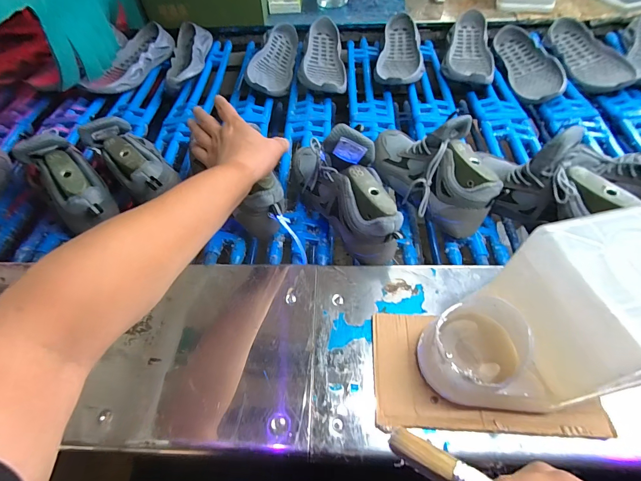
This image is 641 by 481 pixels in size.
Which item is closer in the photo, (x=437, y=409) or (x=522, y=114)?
(x=437, y=409)

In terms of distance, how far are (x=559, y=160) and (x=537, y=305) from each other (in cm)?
25.3

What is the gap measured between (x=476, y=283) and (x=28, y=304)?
469mm

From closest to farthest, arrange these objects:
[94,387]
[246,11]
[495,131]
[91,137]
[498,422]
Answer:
1. [498,422]
2. [94,387]
3. [91,137]
4. [495,131]
5. [246,11]

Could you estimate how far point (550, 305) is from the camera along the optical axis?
30.6 cm

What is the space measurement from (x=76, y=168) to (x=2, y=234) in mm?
206

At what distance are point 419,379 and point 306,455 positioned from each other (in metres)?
0.147

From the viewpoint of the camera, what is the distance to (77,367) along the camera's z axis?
243 millimetres

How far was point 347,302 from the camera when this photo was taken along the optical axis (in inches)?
17.34

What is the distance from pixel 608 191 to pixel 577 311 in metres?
0.254

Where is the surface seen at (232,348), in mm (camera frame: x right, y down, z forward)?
(-146, 179, 548)

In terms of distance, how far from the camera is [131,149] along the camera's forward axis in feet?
1.688

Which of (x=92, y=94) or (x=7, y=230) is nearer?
(x=7, y=230)

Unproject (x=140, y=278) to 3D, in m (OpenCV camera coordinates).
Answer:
(-0.149, 0.031, 0.274)

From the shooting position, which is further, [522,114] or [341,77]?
[341,77]

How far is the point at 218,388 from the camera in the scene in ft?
1.745

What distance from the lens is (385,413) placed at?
1.173 ft

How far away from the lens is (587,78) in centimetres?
78.3

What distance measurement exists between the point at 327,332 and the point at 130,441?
243 mm

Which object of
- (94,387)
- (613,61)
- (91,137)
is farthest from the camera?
(613,61)

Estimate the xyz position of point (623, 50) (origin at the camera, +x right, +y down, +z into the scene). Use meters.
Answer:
(0.771, -0.484, 0.841)

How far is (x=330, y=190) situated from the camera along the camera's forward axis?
48.8cm

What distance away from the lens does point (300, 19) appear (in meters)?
0.969
